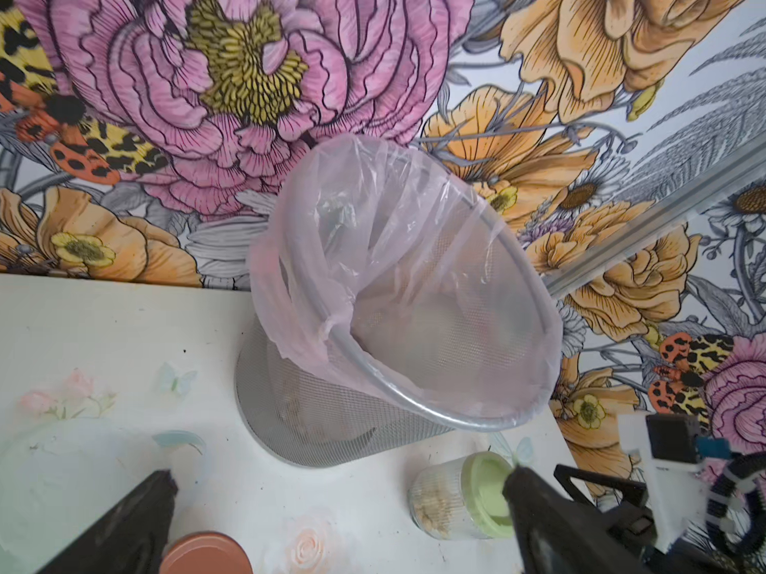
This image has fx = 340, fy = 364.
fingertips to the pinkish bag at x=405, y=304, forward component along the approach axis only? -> 33.8 centimetres
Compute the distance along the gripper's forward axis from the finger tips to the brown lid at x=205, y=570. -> 7.9 centimetres
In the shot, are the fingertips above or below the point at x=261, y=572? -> above
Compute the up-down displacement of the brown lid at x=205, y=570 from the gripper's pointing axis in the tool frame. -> 19.7 centimetres down
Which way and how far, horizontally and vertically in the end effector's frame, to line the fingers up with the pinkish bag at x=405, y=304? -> 7.9 centimetres right, 12.6 centimetres down
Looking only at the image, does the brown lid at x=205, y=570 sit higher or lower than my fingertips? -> lower
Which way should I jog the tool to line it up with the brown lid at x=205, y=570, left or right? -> left
